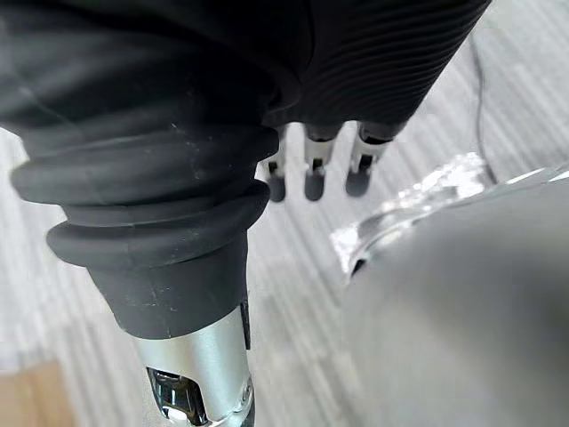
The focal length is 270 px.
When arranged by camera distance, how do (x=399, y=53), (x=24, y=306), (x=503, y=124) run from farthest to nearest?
(x=24, y=306) > (x=503, y=124) > (x=399, y=53)

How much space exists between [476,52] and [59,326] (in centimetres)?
131.1

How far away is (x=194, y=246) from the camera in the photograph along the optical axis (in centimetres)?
5.5

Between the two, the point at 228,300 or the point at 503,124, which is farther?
the point at 503,124

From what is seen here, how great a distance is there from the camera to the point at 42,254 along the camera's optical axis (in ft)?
2.875

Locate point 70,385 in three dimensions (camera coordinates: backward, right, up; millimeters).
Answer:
(-816, -628, -487)

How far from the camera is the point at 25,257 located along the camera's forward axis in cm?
90.0

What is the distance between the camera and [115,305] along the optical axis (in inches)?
2.48

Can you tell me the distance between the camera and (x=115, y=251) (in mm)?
53

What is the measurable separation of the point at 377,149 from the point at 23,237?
1193 millimetres

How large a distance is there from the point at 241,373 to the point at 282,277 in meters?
0.564

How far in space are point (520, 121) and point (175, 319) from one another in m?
0.725

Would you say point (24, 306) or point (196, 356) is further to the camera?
point (24, 306)

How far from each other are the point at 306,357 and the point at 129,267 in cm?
63.2

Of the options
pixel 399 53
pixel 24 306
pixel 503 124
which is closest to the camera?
pixel 399 53

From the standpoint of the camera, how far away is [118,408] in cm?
75.8

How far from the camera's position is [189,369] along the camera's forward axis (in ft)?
0.221

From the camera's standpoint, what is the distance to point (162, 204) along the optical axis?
0.052 metres

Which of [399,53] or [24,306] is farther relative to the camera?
[24,306]

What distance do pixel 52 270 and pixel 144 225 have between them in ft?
3.508

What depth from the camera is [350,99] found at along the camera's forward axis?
0.259 feet

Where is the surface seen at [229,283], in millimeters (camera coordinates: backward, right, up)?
(-68, -12, -15)

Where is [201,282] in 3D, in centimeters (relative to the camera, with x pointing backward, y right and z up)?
(-6.2, -1.8, -1.3)
